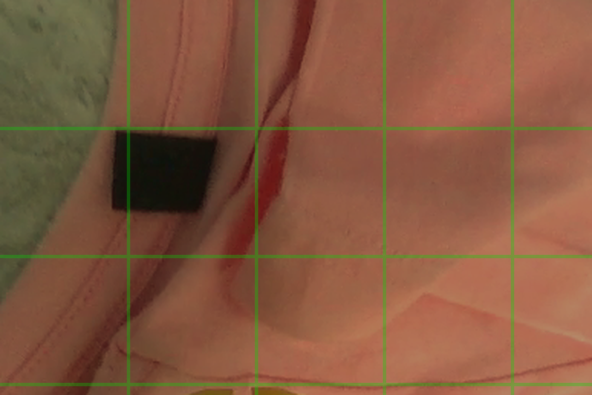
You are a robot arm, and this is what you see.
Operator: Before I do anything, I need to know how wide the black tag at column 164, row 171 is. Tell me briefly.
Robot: Maybe 2.0 cm.
